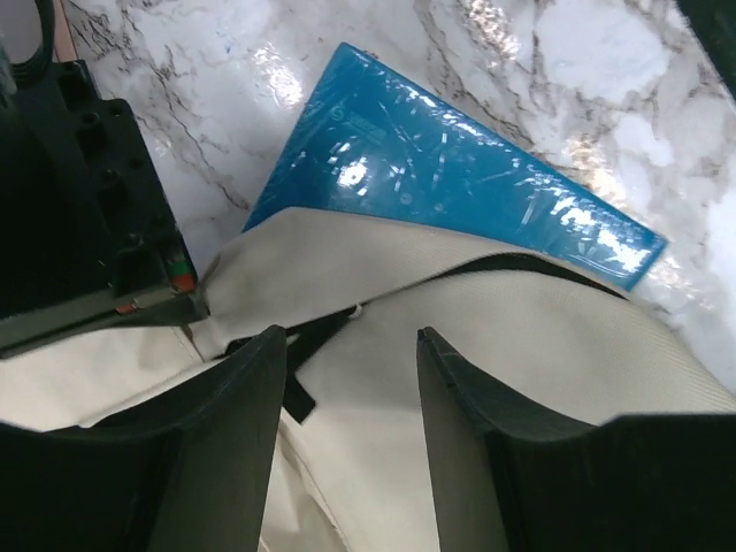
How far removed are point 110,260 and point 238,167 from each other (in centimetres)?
12.1

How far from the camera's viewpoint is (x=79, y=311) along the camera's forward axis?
105mm

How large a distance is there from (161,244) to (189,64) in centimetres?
13.3

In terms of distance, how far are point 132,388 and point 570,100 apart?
0.746 feet

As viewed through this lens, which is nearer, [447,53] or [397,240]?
[397,240]

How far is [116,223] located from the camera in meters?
0.11

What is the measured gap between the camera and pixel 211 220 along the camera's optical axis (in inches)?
8.73

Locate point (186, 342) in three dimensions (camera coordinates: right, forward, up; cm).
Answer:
(-7.9, 19.1, -2.6)

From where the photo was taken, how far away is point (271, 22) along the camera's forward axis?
0.20 meters

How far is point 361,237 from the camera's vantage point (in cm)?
15.9

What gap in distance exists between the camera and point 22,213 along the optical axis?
0.10m

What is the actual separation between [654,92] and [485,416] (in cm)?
17.6

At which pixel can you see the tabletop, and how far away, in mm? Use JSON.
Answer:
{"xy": [552, 58], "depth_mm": 185}

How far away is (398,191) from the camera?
0.591 feet

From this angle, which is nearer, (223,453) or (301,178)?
(223,453)

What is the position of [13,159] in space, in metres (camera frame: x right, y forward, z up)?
(-0.075, 0.093, 0.026)

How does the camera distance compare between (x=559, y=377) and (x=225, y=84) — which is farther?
(x=225, y=84)

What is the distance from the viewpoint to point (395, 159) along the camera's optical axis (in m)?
0.18

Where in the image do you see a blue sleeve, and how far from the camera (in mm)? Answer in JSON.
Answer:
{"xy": [460, 184], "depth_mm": 176}
